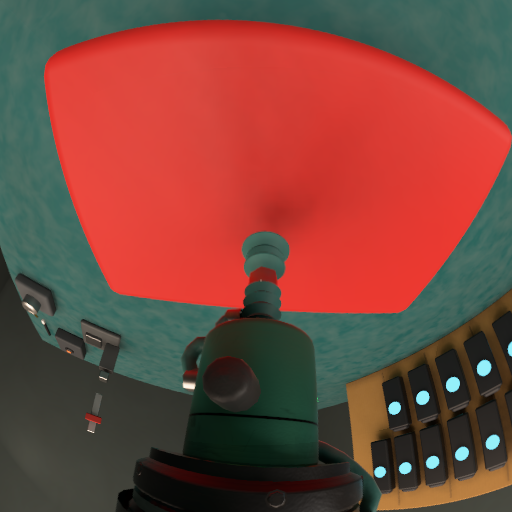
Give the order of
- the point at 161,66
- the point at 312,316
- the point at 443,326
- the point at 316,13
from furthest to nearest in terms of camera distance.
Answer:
1. the point at 443,326
2. the point at 312,316
3. the point at 316,13
4. the point at 161,66

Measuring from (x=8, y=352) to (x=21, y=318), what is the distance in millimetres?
367

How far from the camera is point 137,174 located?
0.122 meters

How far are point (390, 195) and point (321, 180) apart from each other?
0.152 ft

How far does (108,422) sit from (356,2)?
253.8 cm

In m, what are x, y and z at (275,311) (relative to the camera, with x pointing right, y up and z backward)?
(0.007, -0.021, -0.091)

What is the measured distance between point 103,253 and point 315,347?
0.614 meters

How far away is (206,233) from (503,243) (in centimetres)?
63.4

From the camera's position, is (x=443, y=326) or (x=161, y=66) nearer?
(x=161, y=66)

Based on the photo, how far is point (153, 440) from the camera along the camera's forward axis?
155.9 cm

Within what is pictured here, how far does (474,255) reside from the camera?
1.231 ft

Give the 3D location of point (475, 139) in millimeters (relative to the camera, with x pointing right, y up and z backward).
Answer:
(136, 72, -92)

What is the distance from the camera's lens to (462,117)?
0.086 metres

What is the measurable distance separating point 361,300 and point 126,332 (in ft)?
2.169

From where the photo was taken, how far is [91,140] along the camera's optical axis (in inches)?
4.10

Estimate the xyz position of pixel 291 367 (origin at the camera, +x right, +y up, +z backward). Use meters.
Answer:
(0.010, -0.031, -0.061)

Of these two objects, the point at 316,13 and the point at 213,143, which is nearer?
the point at 213,143

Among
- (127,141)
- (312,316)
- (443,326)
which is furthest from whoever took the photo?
(443,326)

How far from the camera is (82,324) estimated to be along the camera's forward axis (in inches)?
22.76

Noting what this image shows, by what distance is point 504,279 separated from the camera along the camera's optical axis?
43.8cm

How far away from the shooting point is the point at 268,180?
0.126 meters

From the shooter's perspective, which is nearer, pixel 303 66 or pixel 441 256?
pixel 303 66

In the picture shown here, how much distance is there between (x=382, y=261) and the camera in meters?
0.168
